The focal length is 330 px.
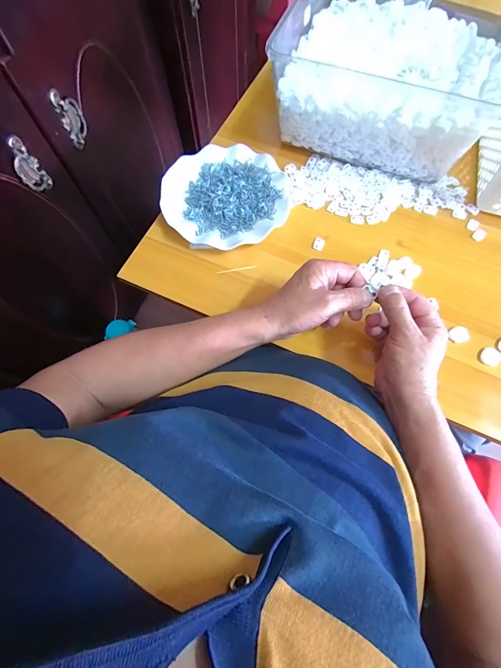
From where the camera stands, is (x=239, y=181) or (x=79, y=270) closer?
(x=239, y=181)

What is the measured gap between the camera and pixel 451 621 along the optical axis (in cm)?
27.9

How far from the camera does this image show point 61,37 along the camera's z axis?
0.454m

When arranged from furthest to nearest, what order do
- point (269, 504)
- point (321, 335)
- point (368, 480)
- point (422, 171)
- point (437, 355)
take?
point (422, 171) → point (321, 335) → point (437, 355) → point (368, 480) → point (269, 504)

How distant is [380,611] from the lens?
180mm

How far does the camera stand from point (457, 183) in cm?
50.1

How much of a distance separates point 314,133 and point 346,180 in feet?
0.275

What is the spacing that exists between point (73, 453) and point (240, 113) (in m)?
0.592

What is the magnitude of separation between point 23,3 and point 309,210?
42.9 centimetres

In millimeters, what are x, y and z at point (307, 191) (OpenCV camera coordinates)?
(86, -217, 501)

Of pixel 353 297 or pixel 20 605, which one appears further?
pixel 353 297

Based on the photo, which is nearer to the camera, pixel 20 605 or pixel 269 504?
pixel 20 605

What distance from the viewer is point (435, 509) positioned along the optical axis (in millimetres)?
301

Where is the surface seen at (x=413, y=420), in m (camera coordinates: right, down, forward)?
(0.159, 0.084, 0.319)

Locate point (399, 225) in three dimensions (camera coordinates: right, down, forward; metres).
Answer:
(0.219, -0.159, 0.482)

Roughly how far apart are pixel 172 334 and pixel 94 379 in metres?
0.092

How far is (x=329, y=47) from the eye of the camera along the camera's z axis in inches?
19.76

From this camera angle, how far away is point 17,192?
491 millimetres

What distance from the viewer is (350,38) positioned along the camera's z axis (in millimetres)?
509

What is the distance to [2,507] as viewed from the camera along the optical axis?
0.155 meters

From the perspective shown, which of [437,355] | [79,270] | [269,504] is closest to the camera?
[269,504]

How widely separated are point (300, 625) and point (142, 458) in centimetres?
11.5

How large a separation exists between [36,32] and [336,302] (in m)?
0.515
